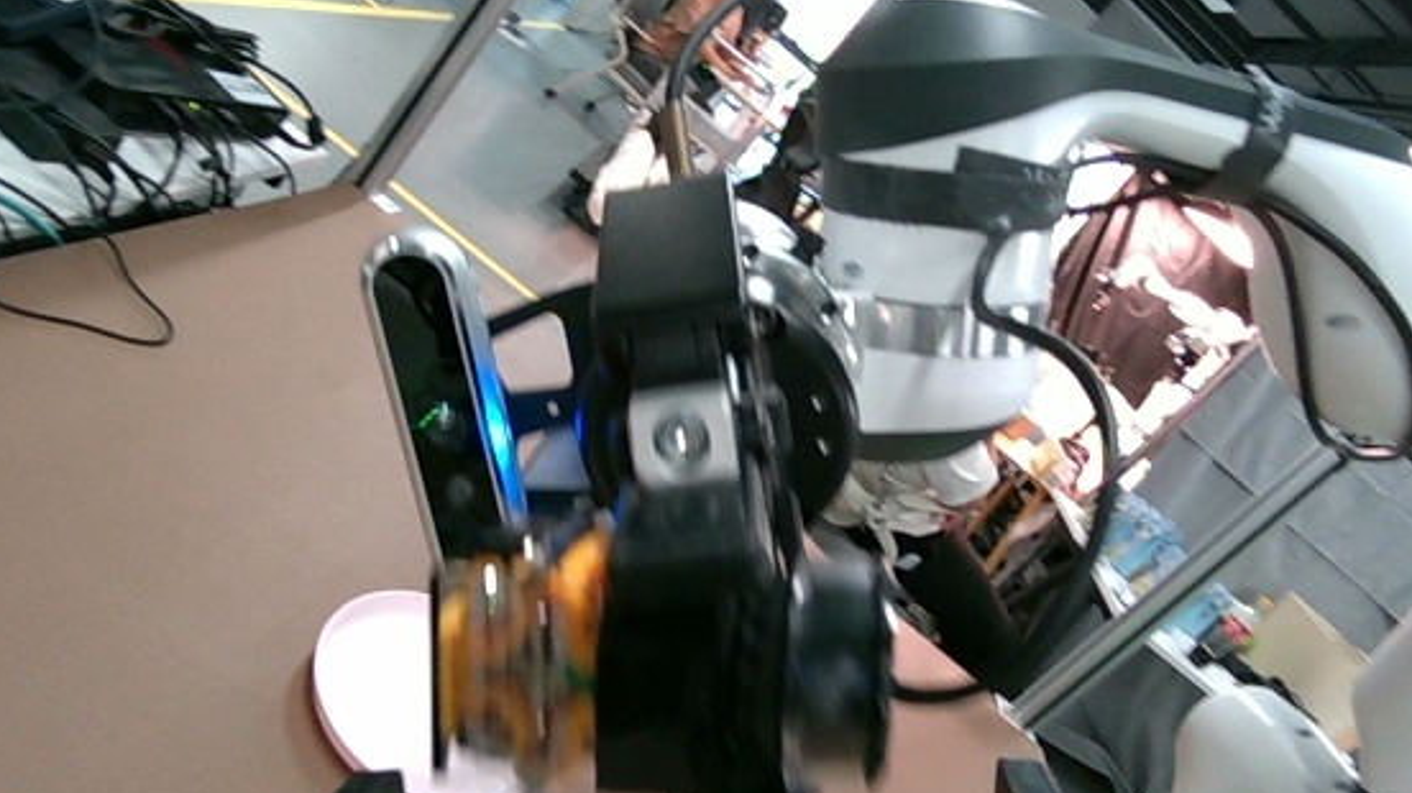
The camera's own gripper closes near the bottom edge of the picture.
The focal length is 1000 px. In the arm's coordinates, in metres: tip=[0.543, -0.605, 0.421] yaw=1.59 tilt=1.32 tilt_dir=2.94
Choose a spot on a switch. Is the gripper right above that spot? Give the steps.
Switch: pixel (520, 640)
Spot straight below the gripper: below the picture
Gap right in the picture ≈ -0.027 m
Gap up in the picture ≈ 0.054 m
Picture right, in the arm's axes = (cos(yaw), sin(yaw)) = (cos(1.59), sin(1.59)) = (-0.019, 1.000)
Picture up, in the arm's axes = (-sin(yaw), cos(yaw)) = (-1.000, -0.019)
Move = gap right * picture right + gap up * picture up = -0.027 * (-0.019, 1.000) + 0.054 * (-1.000, -0.019) = (-0.053, -0.028) m
Target = tip + move = (0.543, -0.605) + (-0.053, -0.028) = (0.490, -0.633) m
Length of the move = sqrt((-0.053)^2 + (-0.028)^2) = 0.060 m
Lined up (within 0.02 m)? 0.060 >= 0.02, so no
